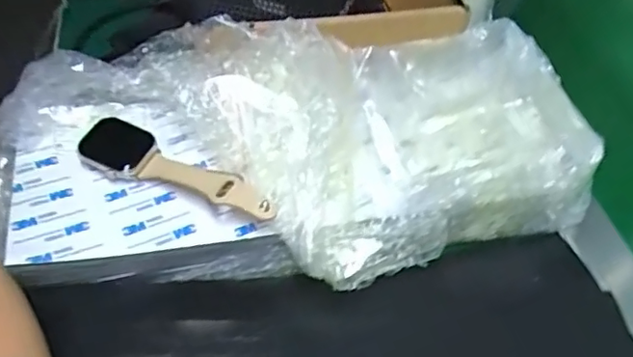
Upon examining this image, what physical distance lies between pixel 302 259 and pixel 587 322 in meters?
0.184

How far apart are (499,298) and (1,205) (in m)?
0.307

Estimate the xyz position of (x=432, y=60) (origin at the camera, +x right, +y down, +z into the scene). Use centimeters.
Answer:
(8.0, -8.2, 40.4)

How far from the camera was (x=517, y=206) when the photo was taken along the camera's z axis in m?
0.351

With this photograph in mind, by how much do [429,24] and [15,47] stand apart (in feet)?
1.110

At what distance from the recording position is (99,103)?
36.8cm

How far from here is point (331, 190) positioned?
334 mm

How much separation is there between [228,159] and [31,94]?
136 millimetres

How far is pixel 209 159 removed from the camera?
0.356 m

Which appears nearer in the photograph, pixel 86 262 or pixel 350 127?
pixel 86 262

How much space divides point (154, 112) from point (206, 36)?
0.198 ft

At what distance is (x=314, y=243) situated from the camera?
31.4cm

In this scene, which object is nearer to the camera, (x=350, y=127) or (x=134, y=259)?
(x=134, y=259)

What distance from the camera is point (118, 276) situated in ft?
1.047

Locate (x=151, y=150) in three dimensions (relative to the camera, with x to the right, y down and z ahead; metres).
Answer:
(-0.100, -0.017, 0.347)

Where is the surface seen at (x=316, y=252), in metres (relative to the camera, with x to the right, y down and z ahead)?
(0.000, 0.040, 0.312)

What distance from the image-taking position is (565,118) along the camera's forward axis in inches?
14.13

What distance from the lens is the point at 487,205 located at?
0.344m

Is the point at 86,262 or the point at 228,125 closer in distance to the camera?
the point at 86,262

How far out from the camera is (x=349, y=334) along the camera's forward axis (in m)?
0.356

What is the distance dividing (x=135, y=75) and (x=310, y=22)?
11.5cm
